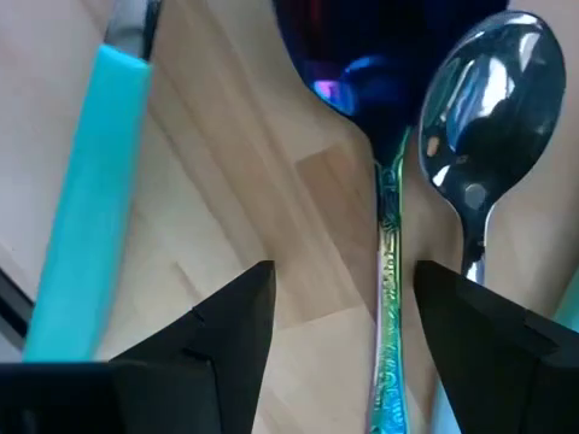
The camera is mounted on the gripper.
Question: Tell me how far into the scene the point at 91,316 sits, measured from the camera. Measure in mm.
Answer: 109 mm

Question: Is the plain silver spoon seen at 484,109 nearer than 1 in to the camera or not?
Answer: Nope

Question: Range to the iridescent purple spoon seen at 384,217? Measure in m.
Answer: 0.095 m

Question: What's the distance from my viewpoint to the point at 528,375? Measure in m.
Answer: 0.059 m

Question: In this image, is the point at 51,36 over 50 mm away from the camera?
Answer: Yep

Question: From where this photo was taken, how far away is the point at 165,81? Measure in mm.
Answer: 88 mm

